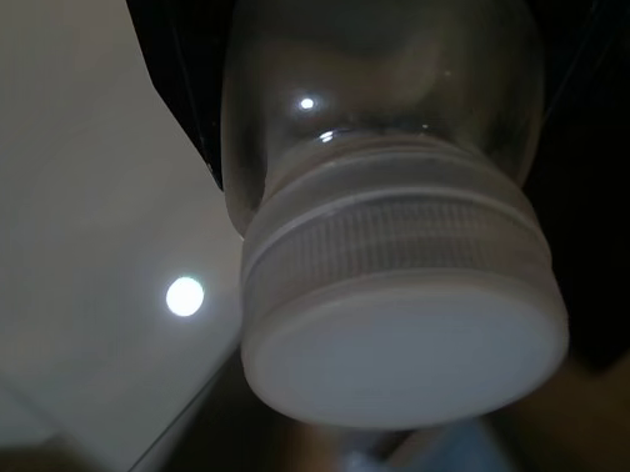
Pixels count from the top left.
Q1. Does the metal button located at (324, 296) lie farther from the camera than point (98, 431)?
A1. I can't tell, because I don't see any metal button.

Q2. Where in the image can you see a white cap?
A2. (400, 324)

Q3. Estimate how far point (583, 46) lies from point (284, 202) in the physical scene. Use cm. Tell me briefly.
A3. The segment joining point (284, 202) and point (583, 46) has a length of 4.8 cm.

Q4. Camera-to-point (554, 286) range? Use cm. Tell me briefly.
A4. The distance from the camera to point (554, 286) is 6.5 cm.

